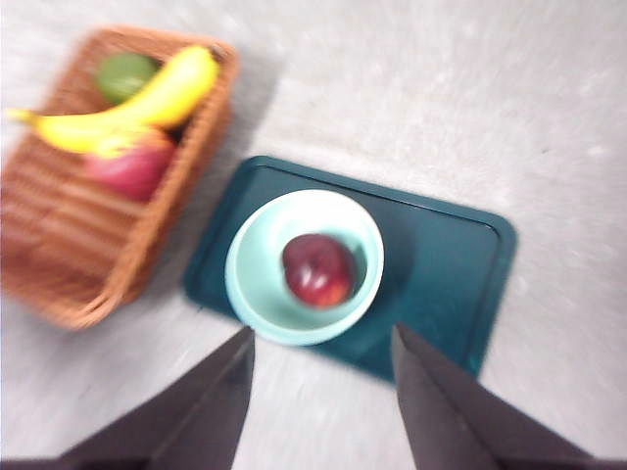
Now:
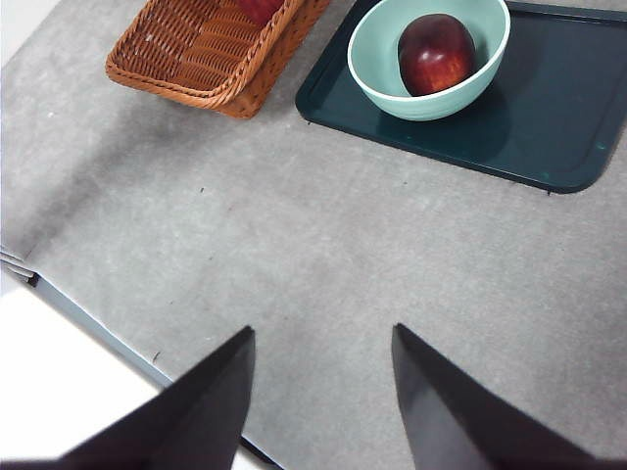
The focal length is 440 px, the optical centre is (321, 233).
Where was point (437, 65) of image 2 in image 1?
[318, 292]
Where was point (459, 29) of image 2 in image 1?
[339, 255]
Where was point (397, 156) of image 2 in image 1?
[289, 359]
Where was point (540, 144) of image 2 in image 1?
hidden
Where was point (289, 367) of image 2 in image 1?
out of view
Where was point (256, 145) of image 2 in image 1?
[141, 338]
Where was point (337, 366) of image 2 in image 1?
out of view
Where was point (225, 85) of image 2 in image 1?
[98, 303]
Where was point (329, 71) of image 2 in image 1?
[215, 251]
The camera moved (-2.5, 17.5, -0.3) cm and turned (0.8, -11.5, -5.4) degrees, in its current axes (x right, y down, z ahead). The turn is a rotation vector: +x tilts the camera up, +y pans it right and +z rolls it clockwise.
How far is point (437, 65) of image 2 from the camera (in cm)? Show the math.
In image 1: (318, 292)
Lens distortion: small
Without the rotation = (318, 292) rotated by (-0.8, 11.5, 5.4) degrees = (401, 303)
Parallax in y = 303 - 65 = 238 px
Pixels from centre = 303 - 233 = 70 px
Depth = (focal length × move down - pixels from centre × move ahead) / parallax = (440 × 17.5 - 70 × (-0.3)) / 238 = (7700 - (-21)) / 238 = 7721 / 238 = 32.4 cm
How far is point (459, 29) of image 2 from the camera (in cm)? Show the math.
In image 1: (339, 255)
Lens distortion: small
Without the rotation = (339, 255) rotated by (-0.8, 11.5, 5.4) degrees = (427, 268)
Parallax in y = 268 - 29 = 239 px
Pixels from centre = 268 - 233 = 35 px
Depth = (focal length × move down - pixels from centre × move ahead) / parallax = (440 × 17.5 - 35 × (-0.3)) / 239 = (7700 - (-10.5)) / 239 = 7710.5 / 239 = 32.3 cm
